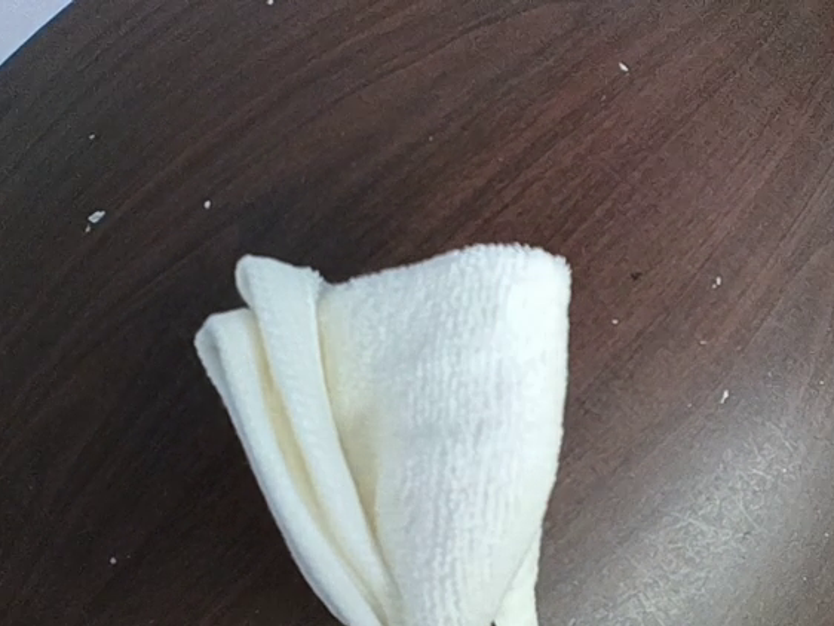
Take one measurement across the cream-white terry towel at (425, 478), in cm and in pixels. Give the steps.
True span ~ 4.9 cm
Edges: (257, 478), (554, 478)
Apparent span = 554 - 257 = 297 px
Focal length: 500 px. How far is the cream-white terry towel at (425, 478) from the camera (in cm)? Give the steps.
Depth = focal length * true span / apparent span = 500 * 4.9 / 297 = 8.2 cm
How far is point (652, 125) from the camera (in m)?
0.191
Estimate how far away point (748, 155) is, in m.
0.191
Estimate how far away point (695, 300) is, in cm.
17.8
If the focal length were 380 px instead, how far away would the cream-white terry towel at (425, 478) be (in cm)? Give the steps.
Depth = focal length * true span / apparent span = 380 * 4.9 / 297 = 6.3 cm
